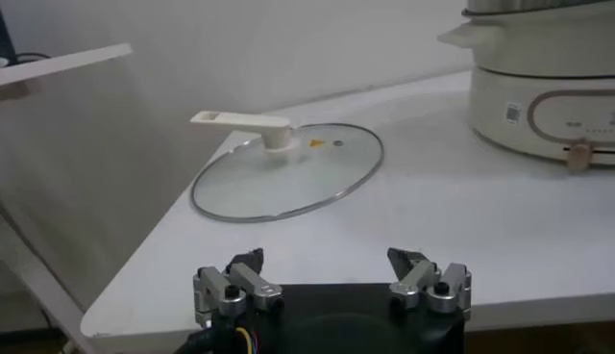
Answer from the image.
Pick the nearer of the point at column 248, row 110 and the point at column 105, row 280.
The point at column 248, row 110 is the nearer one.
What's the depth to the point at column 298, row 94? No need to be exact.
It's about 777 millimetres away.
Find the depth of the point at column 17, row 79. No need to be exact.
About 400 millimetres from the camera.
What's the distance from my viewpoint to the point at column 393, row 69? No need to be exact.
I'd estimate 728 millimetres.
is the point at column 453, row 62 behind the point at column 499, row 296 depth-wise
yes
